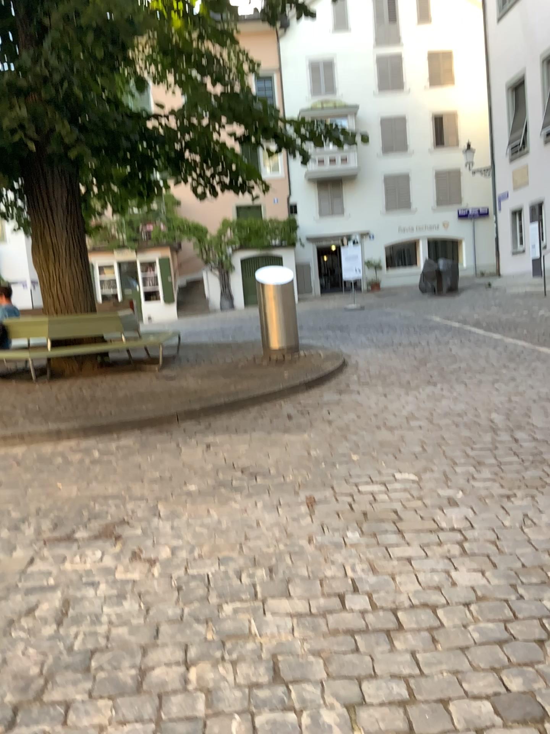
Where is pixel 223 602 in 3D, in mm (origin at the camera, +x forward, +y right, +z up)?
(2314, -191, -921)

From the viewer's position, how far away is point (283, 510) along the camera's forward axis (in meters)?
3.10

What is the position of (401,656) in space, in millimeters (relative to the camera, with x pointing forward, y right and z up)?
(1982, 413, -966)

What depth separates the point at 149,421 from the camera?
15.5ft

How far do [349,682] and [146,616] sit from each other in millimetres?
790

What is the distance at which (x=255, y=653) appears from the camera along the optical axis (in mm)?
2025

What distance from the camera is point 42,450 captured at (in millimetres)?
4195

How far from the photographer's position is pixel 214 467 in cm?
376

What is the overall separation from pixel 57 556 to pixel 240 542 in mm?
816

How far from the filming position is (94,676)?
6.33 ft

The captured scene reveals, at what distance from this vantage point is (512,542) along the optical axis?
271 cm

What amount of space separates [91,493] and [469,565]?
2.03 meters

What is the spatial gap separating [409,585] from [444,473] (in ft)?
4.13

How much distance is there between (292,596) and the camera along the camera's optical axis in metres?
2.34

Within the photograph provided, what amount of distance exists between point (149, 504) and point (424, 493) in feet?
4.80

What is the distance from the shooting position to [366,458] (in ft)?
12.5

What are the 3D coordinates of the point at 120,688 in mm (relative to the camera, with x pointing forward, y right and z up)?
(1875, -471, -1010)
